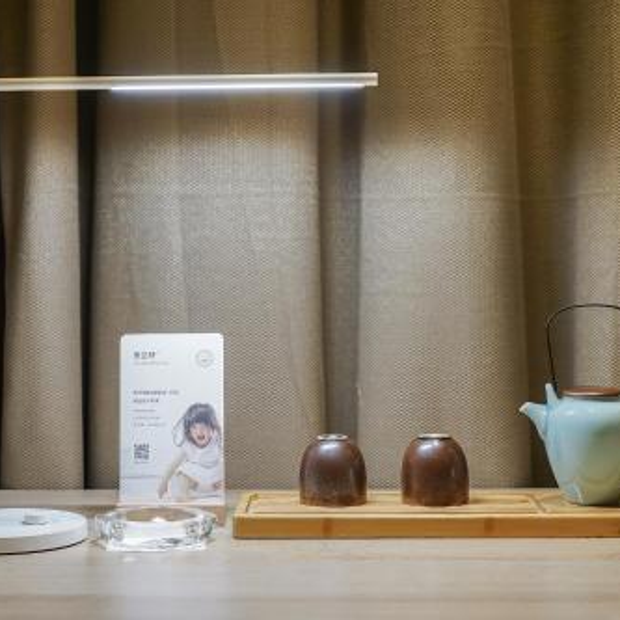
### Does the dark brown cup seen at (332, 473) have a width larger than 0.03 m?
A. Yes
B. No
A

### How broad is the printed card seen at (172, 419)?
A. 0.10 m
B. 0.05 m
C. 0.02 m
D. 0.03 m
A

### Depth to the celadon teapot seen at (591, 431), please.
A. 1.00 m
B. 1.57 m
B

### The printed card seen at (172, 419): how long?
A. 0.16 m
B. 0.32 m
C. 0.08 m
A

